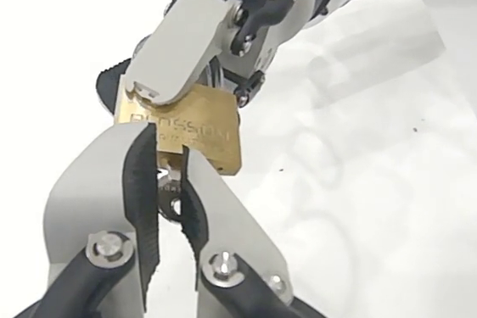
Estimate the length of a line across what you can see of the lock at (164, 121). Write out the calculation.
Physical size ~ 4.4 cm
Edge pixels: (114, 114), (239, 133)
Apparent size = sqrt((239 - 114)**2 + (133 - 114)**2) = 126 px
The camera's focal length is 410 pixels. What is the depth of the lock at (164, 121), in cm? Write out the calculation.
Depth = focal length * physical size / apparent size = 410 * 4.4 / 126 = 14.3 cm
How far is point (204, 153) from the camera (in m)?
0.135
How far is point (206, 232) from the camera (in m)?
0.101
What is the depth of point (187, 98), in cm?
14.3
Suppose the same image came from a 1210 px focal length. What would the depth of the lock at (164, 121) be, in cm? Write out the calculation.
Depth = focal length * physical size / apparent size = 1210 * 4.4 / 126 = 42.3 cm
